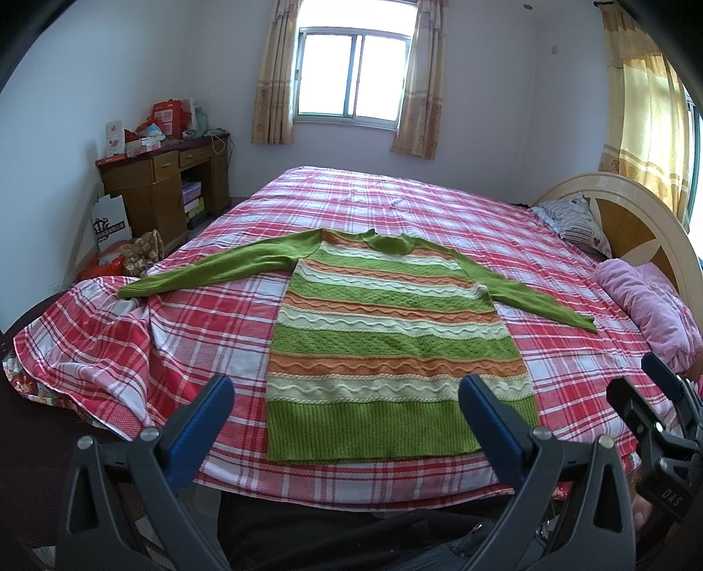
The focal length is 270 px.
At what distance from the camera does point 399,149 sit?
203.1 centimetres

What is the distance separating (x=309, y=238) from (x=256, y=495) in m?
0.54

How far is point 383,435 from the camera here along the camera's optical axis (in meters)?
0.30

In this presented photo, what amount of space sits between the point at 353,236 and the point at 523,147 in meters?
2.44

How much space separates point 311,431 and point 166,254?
179.0 cm

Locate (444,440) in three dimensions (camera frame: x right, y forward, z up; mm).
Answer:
(128, 290, -179)

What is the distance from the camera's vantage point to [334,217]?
0.80 m

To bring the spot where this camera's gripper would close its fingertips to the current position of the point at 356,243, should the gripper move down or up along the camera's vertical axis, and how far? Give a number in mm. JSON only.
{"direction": "up", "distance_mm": 174}

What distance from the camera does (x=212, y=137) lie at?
1.75 meters

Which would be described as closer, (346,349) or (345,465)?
(345,465)

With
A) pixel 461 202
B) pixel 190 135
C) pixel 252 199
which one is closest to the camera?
pixel 252 199

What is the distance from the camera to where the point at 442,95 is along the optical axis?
5.590 ft

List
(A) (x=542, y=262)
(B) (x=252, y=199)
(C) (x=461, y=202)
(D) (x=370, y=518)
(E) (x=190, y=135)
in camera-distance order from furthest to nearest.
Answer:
(E) (x=190, y=135) → (C) (x=461, y=202) → (B) (x=252, y=199) → (A) (x=542, y=262) → (D) (x=370, y=518)

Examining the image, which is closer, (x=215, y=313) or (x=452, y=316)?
(x=215, y=313)

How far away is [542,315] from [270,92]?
2.43m

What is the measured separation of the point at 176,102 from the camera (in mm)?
1418

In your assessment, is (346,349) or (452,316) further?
(452,316)

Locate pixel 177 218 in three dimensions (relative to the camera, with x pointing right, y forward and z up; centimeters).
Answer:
(-117.9, 158.3, 57.7)

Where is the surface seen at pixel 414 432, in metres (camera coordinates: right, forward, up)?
(0.089, 0.299, -0.166)

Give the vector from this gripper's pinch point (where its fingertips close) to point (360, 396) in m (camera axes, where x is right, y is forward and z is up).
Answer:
(0.022, 0.200, -0.091)

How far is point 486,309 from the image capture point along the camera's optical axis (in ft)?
1.58

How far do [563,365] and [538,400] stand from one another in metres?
0.13

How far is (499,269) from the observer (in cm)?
65.0

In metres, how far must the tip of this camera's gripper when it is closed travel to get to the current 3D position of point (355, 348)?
0.26

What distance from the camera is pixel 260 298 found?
0.45m

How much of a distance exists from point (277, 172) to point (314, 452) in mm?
2480

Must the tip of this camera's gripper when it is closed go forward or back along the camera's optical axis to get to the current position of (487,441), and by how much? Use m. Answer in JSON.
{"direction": "back", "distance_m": 0.054}
